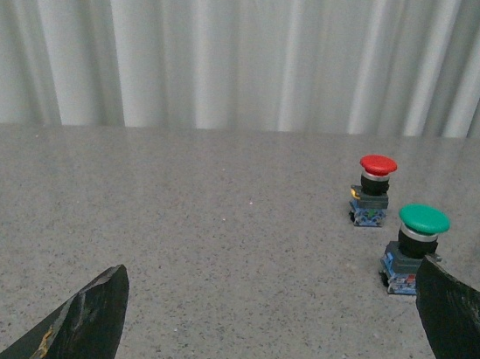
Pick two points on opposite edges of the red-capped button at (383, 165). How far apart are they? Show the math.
Real span ≈ 3.6 cm
Opposite edges: (361, 165), (396, 165)
Apparent span = 396 − 361 = 35 px
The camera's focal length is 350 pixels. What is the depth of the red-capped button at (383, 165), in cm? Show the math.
Depth = focal length × real span / apparent span = 350 × 3.6 / 35 = 36.0 cm
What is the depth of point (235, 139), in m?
0.66
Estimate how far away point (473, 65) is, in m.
0.63
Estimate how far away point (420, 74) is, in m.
0.64
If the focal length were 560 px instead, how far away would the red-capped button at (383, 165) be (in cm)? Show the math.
Depth = focal length × real span / apparent span = 560 × 3.6 / 35 = 57.6 cm
